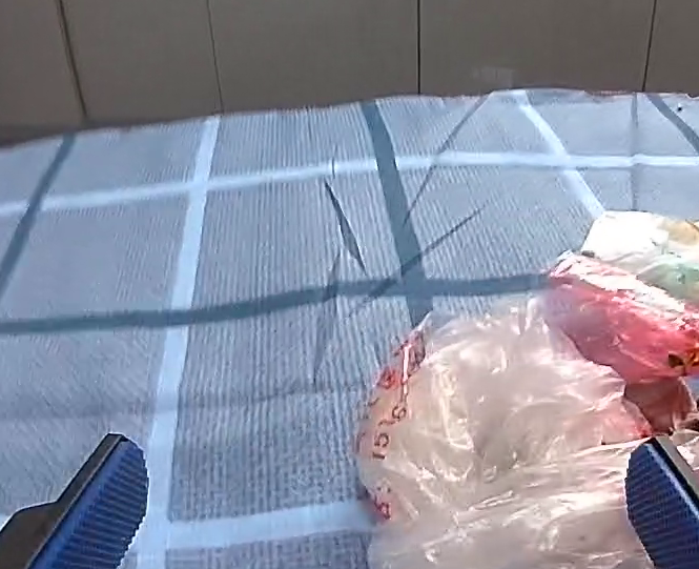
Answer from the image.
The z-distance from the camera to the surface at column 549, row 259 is 28.9 cm.
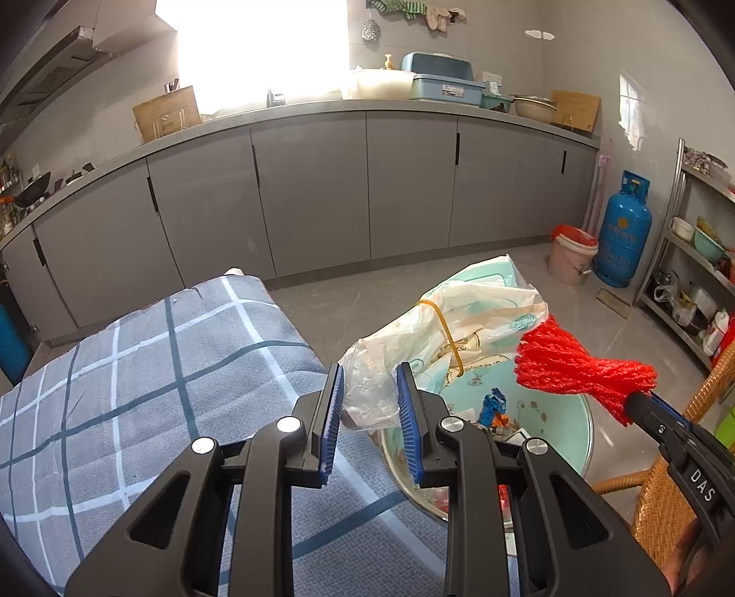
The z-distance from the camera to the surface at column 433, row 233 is 129.0 cm.
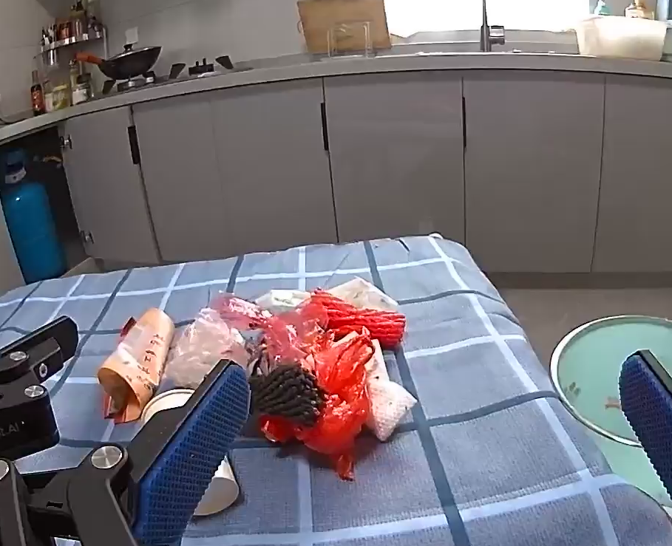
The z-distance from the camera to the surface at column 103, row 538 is 5.8 cm.
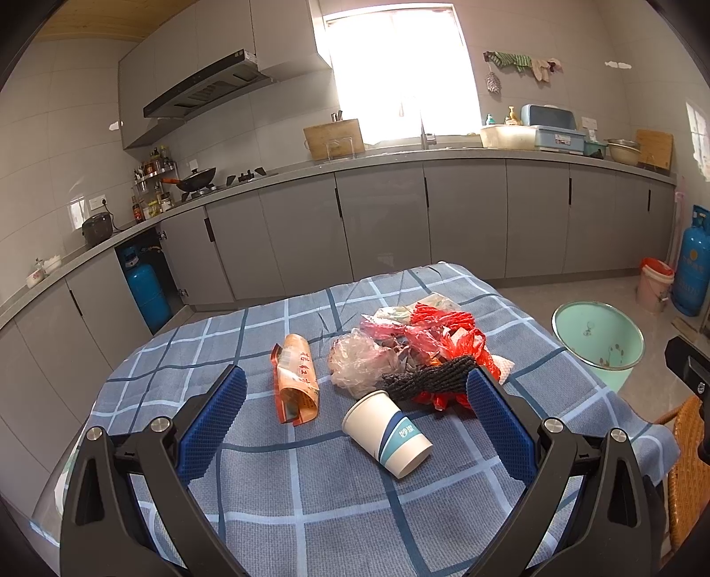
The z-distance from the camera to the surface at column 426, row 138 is 145.4 cm.
